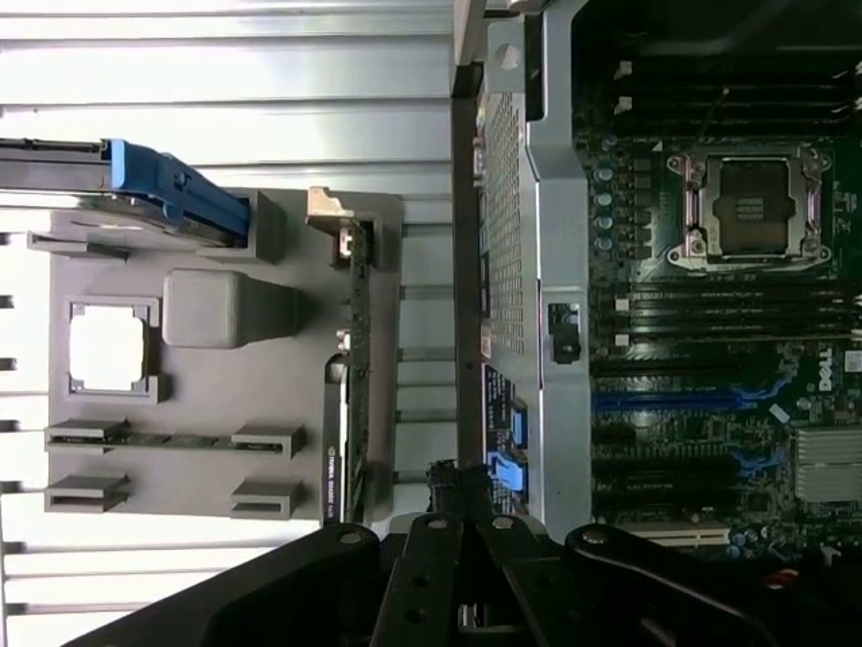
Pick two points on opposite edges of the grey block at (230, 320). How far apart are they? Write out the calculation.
Real size ≈ 2.8 cm
Opposite edges: (230, 271), (230, 348)
Apparent size = 348 - 271 = 77 px
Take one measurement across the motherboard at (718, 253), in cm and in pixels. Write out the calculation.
Real size ≈ 30.1 cm
Opposite edges: (718, 59), (718, 556)
Apparent size = 556 - 59 = 497 px
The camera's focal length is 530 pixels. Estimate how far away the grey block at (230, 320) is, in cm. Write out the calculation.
Distance from the camera = focal length · real size / apparent size = 530 · 2.8 / 77 = 19.3 cm
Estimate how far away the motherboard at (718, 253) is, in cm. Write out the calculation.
Distance from the camera = focal length · real size / apparent size = 530 · 30.1 / 497 = 32.1 cm
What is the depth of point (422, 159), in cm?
33.6
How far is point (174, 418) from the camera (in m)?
0.333
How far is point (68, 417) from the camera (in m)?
0.330
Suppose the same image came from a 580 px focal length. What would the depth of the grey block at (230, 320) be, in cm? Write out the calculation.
Distance from the camera = focal length · real size / apparent size = 580 · 2.8 / 77 = 21.1 cm
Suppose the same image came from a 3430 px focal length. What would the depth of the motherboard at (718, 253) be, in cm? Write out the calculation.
Distance from the camera = focal length · real size / apparent size = 3430 · 30.1 / 497 = 207.7 cm
